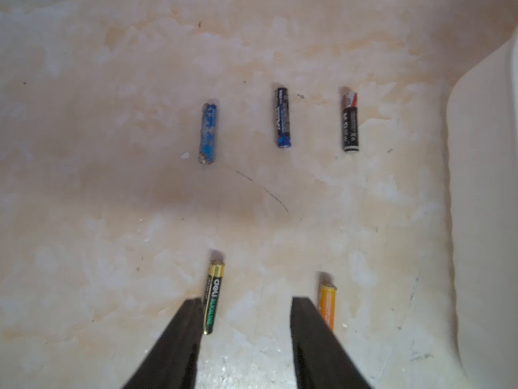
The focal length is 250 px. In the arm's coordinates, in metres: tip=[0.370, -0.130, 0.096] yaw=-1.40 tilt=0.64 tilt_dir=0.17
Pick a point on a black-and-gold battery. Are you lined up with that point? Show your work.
Black-and-gold battery: pixel (217, 266)
Going straight down, the gripper lands at: (244, 266)
Gap right in the image ≈ -0.019 m
Gap up in the image ≈ 0.001 m
Image right, in the arm's axes = (cos(yaw), sin(yaw)) = (cos(-1.40), sin(-1.40)) = (0.170, -0.985)
Image up, in the arm's axes = (-sin(yaw), cos(yaw)) = (0.985, 0.170)
Move = gap right · image right + gap up · image up = -0.019 · (0.170, -0.985) + 0.001 · (0.985, 0.170) = (-0.002, 0.019) m
Target = tip + move = (0.370, -0.130) + (-0.002, 0.019) = (0.368, -0.111) m
Distance to move = √((-0.002)² + 0.019²) = 0.019 m
Lined up (within 0.02 m)? 0.019 < 0.02, so yes
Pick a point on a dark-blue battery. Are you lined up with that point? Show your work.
Dark-blue battery: pixel (282, 93)
Going straight down, the gripper lands at: (244, 266)
Gap right in the image ≈ 0.030 m
Gap up in the image ≈ 0.120 m
Image right, in the arm's axes = (cos(yaw), sin(yaw)) = (cos(-1.40), sin(-1.40)) = (0.170, -0.985)
Image up, in the arm's axes = (-sin(yaw), cos(yaw)) = (0.985, 0.170)
Move = gap right · image right + gap up · image up = 0.030 · (0.170, -0.985) + 0.120 · (0.985, 0.170) = (0.123, -0.009) m
Target = tip + move = (0.370, -0.130) + (0.123, -0.009) = (0.493, -0.139) m
Distance to move = √(0.123² + (-0.009)²) = 0.123 m
Lined up (within 0.02 m)? 0.123 ≥ 0.02, so no
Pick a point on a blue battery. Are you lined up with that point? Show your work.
Blue battery: pixel (209, 113)
Going straight down, the gripper lands at: (244, 266)
Gap right in the image ≈ -0.026 m
Gap up in the image ≈ 0.105 m
Image right, in the arm's axes = (cos(yaw), sin(yaw)) = (cos(-1.40), sin(-1.40)) = (0.170, -0.985)
Image up, in the arm's axes = (-sin(yaw), cos(yaw)) = (0.985, 0.170)
Move = gap right · image right + gap up · image up = -0.026 · (0.170, -0.985) + 0.105 · (0.985, 0.170) = (0.099, 0.043) m
Target = tip + move = (0.370, -0.130) + (0.099, 0.043) = (0.469, -0.087) m
Distance to move = √(0.099² + 0.043²) = 0.108 m
Lined up (within 0.02 m)? 0.108 ≥ 0.02, so no
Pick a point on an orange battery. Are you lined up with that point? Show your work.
Orange battery: pixel (327, 299)
Going straight down, the gripper lands at: (244, 266)
Gap right in the image ≈ 0.057 m
Gap up in the image ≈ -0.018 m
Image right, in the arm's axes = (cos(yaw), sin(yaw)) = (cos(-1.40), sin(-1.40)) = (0.170, -0.985)
Image up, in the arm's axes = (-sin(yaw), cos(yaw)) = (0.985, 0.170)
Move = gap right · image right + gap up · image up = 0.057 · (0.170, -0.985) + (-0.018) · (0.985, 0.170) = (-0.008, -0.059) m
Target = tip + move = (0.370, -0.130) + (-0.008, -0.059) = (0.362, -0.189) m
Distance to move = √((-0.008)² + (-0.059)²) = 0.060 m
Lined up (within 0.02 m)? 0.060 ≥ 0.02, so no
